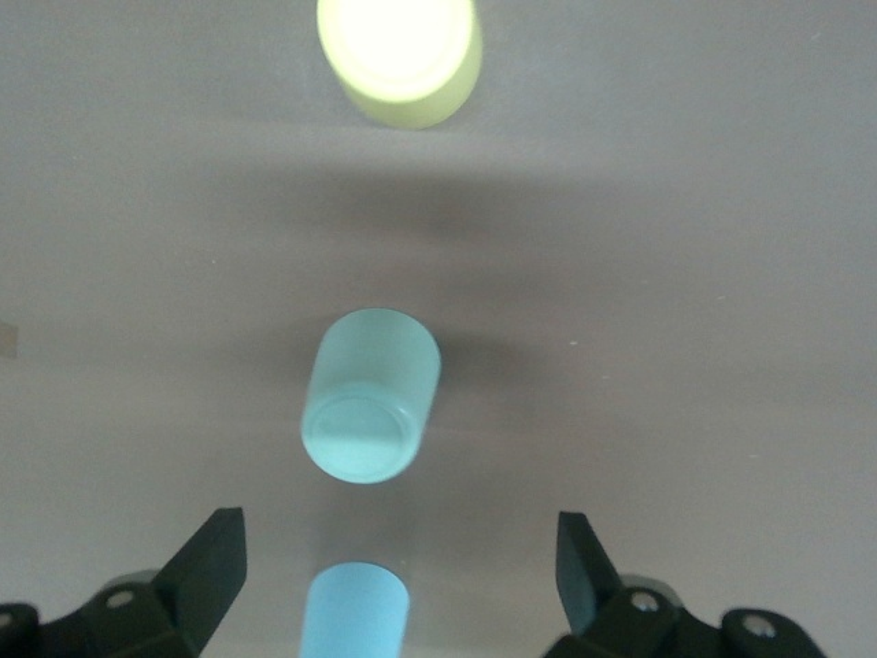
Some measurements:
Operator: Should you shift left or right to be lined up with the light blue cup at 378,359?
Robot: left
Operator: What forward advance puts the fingertips level with the light blue cup at 378,359? (in cm) Just the number.
Robot: 10.9
Operator: Measure how far the light blue cup at 378,359 sits above or below the gripper's centerline in the wrist view. (in cm)
Robot: up by 3.3
